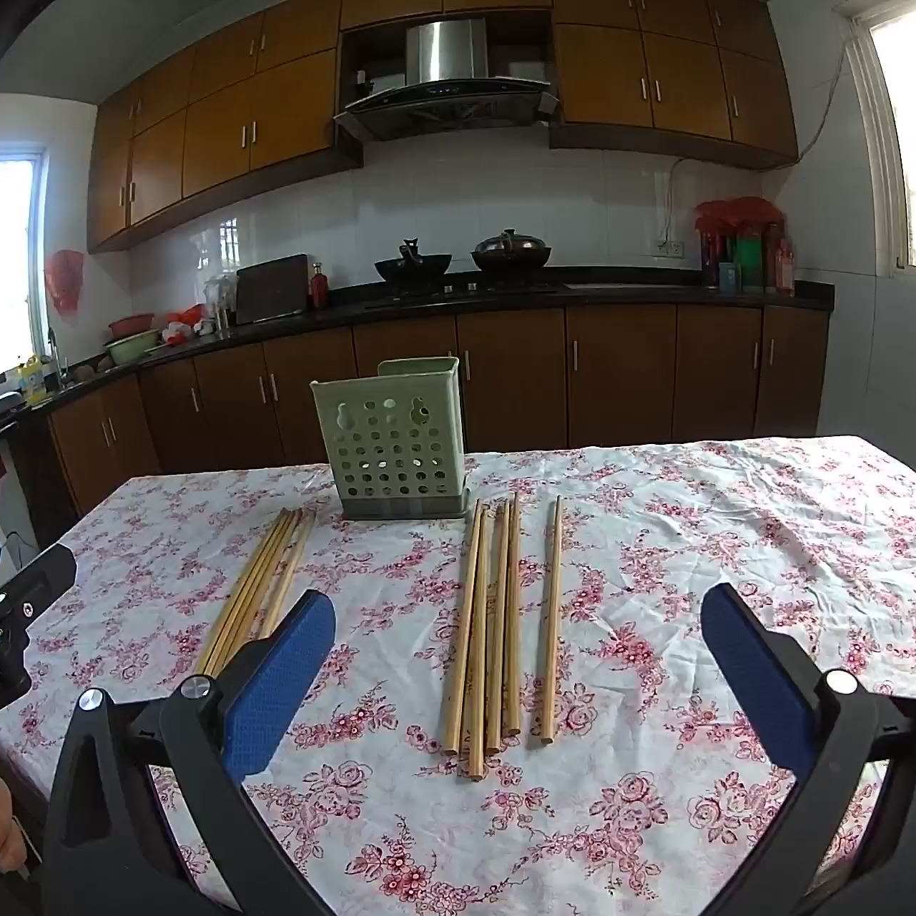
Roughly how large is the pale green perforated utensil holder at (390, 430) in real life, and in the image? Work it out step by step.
Actual size ≈ 15.5 cm
Edge pixels: (383, 362), (394, 519)
Size in the image = √((394 - 383)² + (519 - 362)²) = 157 px
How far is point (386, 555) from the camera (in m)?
0.36
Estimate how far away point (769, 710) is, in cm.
6.8
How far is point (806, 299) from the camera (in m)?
1.46
